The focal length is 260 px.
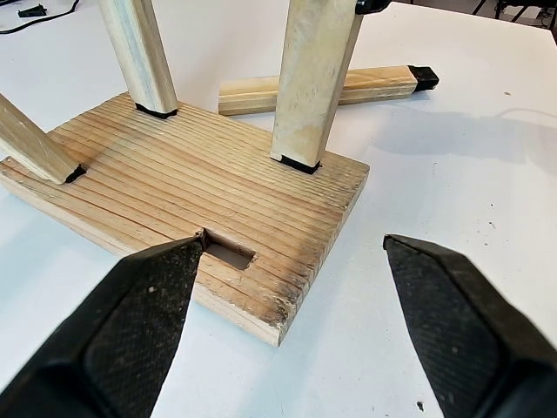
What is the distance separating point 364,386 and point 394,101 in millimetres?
279

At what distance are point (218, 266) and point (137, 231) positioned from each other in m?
0.055

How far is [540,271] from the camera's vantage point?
0.172 meters

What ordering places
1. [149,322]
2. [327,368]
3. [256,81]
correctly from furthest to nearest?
[256,81], [327,368], [149,322]

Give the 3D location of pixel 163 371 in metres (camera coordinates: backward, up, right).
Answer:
(-0.070, -0.039, -0.032)

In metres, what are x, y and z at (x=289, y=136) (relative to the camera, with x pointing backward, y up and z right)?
(-0.182, 0.062, 0.003)

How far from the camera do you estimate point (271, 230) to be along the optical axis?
15.6 centimetres

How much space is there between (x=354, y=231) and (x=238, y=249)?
0.277 ft

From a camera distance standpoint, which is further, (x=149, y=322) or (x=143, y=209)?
(x=143, y=209)

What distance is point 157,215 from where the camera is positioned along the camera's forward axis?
15.9 centimetres

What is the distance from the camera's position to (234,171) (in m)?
0.186

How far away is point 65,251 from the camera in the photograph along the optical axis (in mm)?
162

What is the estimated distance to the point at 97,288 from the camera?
59 mm

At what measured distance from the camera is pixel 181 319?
0.082 m

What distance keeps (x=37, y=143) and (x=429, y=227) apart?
259 millimetres

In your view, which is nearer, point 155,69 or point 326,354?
point 326,354

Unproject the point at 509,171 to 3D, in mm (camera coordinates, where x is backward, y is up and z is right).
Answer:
(-225, 46, 192)

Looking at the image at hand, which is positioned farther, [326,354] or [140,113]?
[140,113]

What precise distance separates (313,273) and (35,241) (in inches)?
6.86

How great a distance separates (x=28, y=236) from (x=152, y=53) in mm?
151

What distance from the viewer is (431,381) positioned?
70mm

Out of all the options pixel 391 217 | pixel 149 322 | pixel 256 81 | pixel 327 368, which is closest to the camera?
pixel 149 322

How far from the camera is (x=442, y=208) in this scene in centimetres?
20.1
